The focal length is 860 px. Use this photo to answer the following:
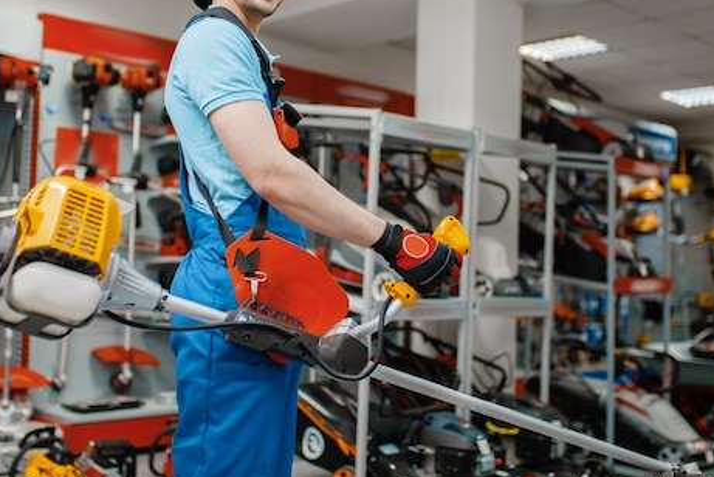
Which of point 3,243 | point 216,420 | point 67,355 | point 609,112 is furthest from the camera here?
point 609,112

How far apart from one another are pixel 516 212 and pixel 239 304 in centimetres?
432

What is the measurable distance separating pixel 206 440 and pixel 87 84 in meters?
4.33

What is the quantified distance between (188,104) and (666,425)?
188 inches

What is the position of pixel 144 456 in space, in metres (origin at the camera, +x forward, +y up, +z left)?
(5.41, -1.36, 1.33)

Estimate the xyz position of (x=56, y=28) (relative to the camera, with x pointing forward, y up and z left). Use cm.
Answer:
(560, 138, 198)

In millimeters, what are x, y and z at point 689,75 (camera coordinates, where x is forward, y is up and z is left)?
(9021, 1720, -3503)

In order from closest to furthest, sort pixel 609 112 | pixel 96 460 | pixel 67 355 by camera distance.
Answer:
pixel 96 460
pixel 67 355
pixel 609 112

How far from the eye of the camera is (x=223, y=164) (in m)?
1.69

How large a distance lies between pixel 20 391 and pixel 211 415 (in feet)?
13.4

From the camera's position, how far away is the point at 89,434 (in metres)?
5.17

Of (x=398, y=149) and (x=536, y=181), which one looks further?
(x=536, y=181)

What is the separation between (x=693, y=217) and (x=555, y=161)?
8.16 metres

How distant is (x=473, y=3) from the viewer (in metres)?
5.52

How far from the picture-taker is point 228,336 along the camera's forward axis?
1637 millimetres

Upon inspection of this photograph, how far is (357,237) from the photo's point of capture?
5.35 ft

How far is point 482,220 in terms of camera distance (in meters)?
5.79

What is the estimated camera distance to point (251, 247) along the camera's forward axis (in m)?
1.64

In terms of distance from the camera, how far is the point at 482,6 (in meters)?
5.57

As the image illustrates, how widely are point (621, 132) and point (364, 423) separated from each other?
397 cm

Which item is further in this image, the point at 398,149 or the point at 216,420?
the point at 398,149

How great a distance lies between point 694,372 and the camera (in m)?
6.66

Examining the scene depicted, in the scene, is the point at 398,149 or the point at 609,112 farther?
the point at 609,112
